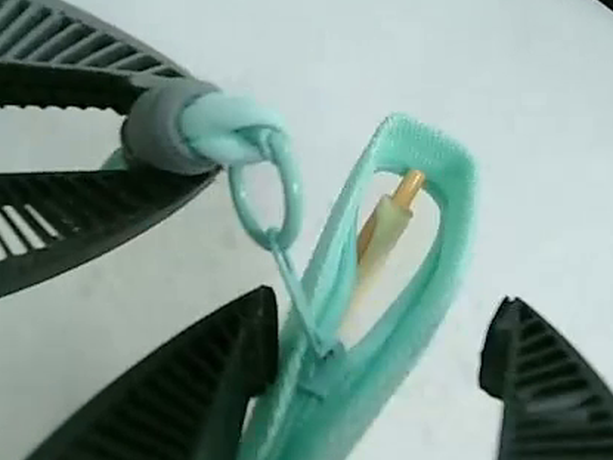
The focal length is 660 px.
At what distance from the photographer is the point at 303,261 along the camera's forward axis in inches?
14.09

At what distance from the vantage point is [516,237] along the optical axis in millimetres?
381

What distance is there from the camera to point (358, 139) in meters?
0.39

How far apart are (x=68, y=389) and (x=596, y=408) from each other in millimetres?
274

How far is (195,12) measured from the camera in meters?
0.40

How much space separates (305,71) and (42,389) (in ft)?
0.74

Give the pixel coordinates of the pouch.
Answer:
(340, 400)

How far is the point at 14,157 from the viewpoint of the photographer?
361mm

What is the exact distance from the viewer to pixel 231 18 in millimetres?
406

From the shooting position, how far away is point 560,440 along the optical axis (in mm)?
93

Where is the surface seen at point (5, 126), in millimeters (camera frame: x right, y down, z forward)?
(-165, -57, 366)

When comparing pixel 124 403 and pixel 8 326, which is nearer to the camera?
pixel 124 403

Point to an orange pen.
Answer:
(395, 201)

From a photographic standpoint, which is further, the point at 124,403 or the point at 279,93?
the point at 279,93

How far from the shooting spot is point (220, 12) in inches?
15.98

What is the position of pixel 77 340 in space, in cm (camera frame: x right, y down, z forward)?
(-11.1, 5.4, 32.9)

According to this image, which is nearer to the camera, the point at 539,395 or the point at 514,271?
the point at 539,395

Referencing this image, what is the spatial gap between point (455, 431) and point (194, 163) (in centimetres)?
26.4

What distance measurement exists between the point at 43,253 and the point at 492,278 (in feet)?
0.97
